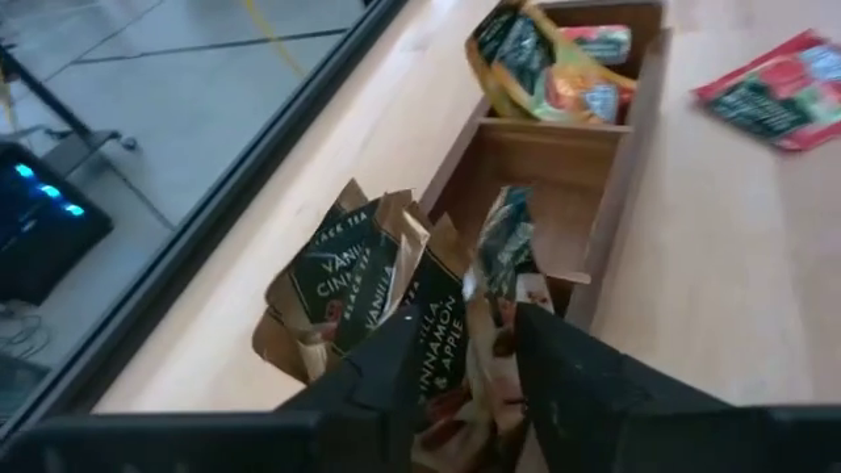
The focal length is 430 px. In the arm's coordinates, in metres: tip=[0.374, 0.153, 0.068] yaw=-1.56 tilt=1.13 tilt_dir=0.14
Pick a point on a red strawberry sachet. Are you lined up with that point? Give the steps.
Red strawberry sachet: pixel (775, 97)
Where the gripper would land if it went straight down: (463, 314)
Offset right in the picture ≈ 0.164 m
Offset up in the picture ≈ 0.143 m
Picture right, in the arm's axes = (cos(yaw), sin(yaw)) = (cos(-1.56), sin(-1.56)) = (0.011, -1.000)
Picture up, in the arm's axes = (-sin(yaw), cos(yaw)) = (1.000, 0.011)
Move = offset right × picture right + offset up × picture up = 0.164 × (0.011, -1.000) + 0.143 × (1.000, 0.011) = (0.145, -0.162) m
New position = tip + move = (0.374, 0.153) + (0.145, -0.162) = (0.519, -0.009) m
Length of the move = √(0.145² + (-0.162)²) = 0.217 m
Lined up (within 0.02 m)? 0.217 ≥ 0.02, so no
